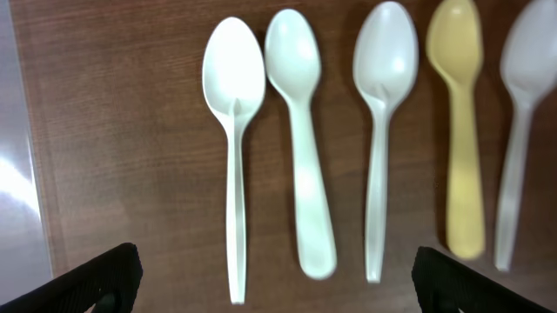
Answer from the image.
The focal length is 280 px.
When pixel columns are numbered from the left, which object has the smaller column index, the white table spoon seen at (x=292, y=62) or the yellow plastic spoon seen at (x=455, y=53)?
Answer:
the white table spoon
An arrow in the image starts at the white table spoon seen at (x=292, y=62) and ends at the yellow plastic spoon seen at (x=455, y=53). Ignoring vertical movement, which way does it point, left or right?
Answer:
right
